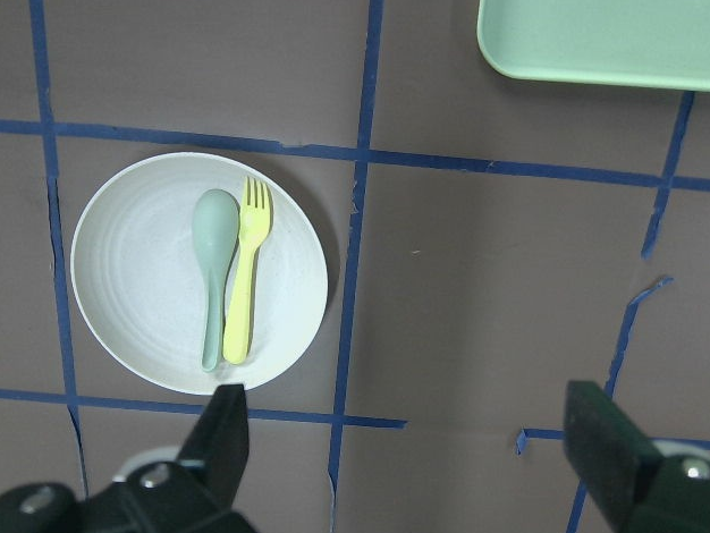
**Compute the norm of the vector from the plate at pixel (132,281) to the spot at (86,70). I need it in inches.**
6.4

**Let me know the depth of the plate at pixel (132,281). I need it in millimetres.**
439

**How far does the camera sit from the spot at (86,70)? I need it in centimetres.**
39.2

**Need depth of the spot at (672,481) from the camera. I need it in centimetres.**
9.5

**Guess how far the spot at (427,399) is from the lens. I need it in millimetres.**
471

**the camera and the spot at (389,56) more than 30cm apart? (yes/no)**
Yes

